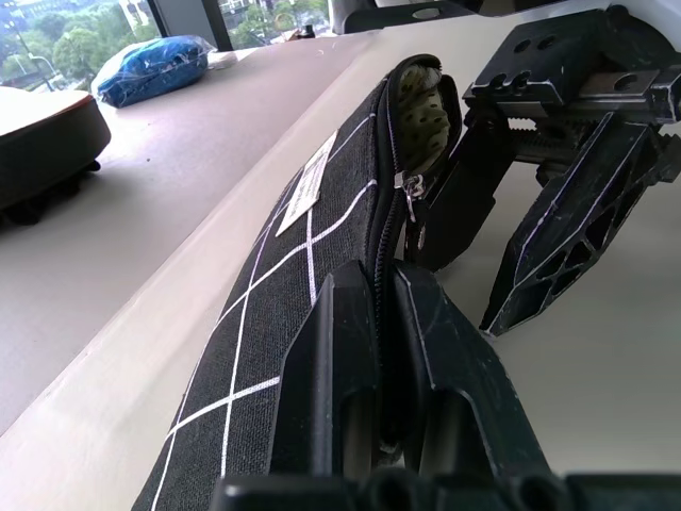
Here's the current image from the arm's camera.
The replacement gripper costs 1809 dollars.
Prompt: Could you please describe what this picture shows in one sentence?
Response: Two black robotic grippers are at a dark fabric pouch with a white grid pattern on a pale tabletop, with windows and greenery in the background.

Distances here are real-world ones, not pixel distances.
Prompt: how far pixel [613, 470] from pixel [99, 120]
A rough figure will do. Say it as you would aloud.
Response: forty-two centimetres

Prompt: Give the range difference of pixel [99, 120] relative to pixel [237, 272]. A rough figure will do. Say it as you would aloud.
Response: thirteen centimetres

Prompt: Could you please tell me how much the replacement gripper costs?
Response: The replacement gripper costs 1809 dollars.

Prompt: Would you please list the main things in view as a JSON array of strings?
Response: ["dark pouch with white grid lines", "zipper", "white label", "black robotic grippers", "pale tabletop", "blue plastic-wrapped package", "dark rounded object", "windows", "trees"]

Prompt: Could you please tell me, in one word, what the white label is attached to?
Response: Pouch

